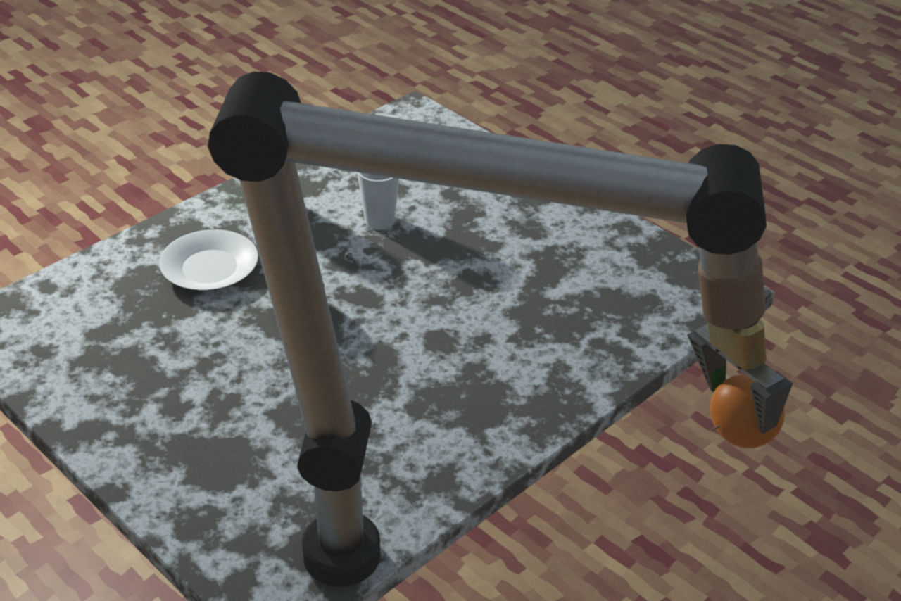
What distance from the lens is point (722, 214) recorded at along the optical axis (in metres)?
1.14

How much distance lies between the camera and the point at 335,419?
4.477 ft

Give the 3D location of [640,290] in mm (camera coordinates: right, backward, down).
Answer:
(278, -1928, -14)

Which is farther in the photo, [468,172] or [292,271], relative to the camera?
[292,271]

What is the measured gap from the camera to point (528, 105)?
4.04 m

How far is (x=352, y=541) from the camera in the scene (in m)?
1.49

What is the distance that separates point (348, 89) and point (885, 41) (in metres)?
1.80

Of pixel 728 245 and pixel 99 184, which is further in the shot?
pixel 99 184

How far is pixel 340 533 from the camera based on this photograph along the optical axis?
1.48 metres

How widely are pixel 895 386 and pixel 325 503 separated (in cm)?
203.1

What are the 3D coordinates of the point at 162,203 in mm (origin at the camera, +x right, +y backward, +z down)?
(-789, -3623, -268)

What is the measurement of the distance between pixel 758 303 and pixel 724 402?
132 millimetres

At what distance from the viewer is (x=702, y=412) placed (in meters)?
3.02

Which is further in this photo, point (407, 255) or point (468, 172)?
point (407, 255)

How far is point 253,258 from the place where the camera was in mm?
1946

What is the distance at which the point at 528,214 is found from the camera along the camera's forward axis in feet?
6.79

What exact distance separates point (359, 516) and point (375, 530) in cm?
5.8

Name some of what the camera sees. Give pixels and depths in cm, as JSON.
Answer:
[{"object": "plate", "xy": [208, 259], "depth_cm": 196.5}]
